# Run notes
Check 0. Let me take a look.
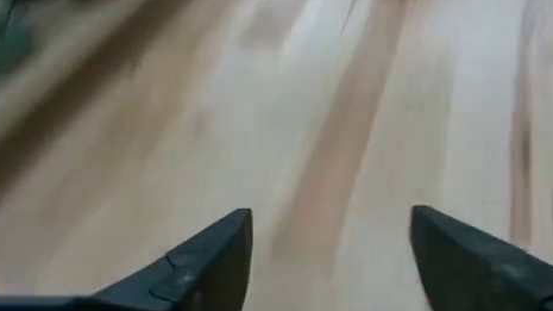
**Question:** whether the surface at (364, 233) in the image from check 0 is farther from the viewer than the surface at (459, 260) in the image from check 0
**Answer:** yes

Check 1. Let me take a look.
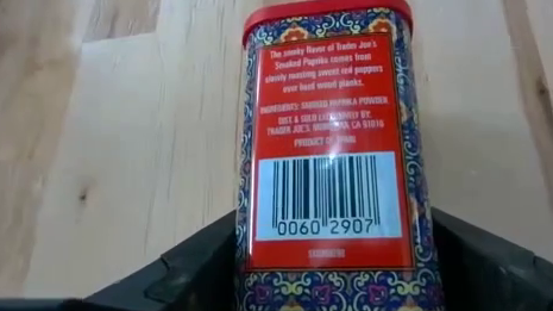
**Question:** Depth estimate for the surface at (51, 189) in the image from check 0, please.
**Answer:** 24.6 cm

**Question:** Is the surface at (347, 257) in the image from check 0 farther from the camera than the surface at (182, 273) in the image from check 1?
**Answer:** yes

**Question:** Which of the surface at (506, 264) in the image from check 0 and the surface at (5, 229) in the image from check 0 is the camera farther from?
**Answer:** the surface at (5, 229) in the image from check 0

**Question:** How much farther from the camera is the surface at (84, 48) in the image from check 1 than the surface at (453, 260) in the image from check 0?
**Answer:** 13.5 cm

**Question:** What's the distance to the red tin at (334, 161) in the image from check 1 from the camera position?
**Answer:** 8.5 cm

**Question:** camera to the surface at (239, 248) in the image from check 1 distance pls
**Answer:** 8.5 cm

